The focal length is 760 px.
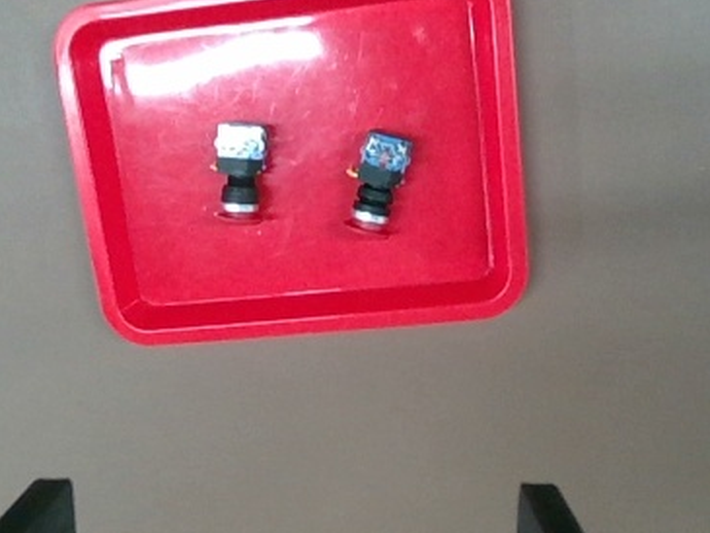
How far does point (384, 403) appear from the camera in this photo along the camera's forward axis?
634 millimetres

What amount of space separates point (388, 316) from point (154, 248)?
0.647 feet

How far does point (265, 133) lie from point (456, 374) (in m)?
0.25

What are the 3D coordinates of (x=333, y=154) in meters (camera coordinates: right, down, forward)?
(-0.017, -0.087, 0.582)

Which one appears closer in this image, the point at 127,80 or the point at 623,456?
the point at 127,80

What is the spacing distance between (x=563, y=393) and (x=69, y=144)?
1.465 feet

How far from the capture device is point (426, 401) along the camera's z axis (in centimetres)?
63.1

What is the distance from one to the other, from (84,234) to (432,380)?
309 millimetres

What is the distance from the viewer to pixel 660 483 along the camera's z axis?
2.090ft

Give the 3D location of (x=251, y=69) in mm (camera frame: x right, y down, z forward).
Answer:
(-79, -150, 569)

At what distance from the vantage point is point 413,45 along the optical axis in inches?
21.90

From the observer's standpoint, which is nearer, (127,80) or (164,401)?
(127,80)

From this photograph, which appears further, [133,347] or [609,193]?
[133,347]

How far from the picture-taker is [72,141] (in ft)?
1.86

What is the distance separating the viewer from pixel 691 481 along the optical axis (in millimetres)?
635

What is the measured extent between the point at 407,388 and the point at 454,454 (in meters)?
0.07

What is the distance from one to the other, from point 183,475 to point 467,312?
0.29 m

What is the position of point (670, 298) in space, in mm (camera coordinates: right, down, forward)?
(248, 25, 596)

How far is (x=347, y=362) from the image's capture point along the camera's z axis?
627 millimetres

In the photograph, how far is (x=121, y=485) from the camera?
26.40 inches

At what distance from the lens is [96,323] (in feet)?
2.07
